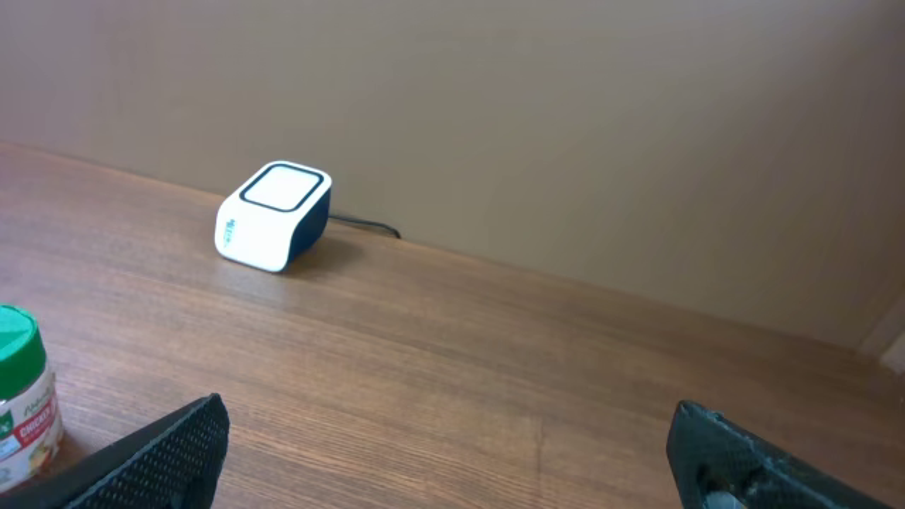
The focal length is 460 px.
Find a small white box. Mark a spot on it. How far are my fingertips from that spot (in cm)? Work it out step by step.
Where the fingertips would meet: pixel (447, 421), depth ≈ 9.5 cm
Small white box: pixel (273, 214), depth ≈ 49.0 cm
Forward = object depth - fingertip depth = 49.0 - 9.5 = 39.5 cm
Right of the fingertips ≈ -18.7 cm
Down from the fingertips ≈ -7.6 cm
Straight-line distance = √(forward² + right² + down²) = √(39.5² + (-18.7)² + (-7.6)²) = 44.4 cm
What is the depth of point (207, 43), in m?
0.582
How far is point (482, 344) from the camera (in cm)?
46.2
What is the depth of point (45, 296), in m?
0.393
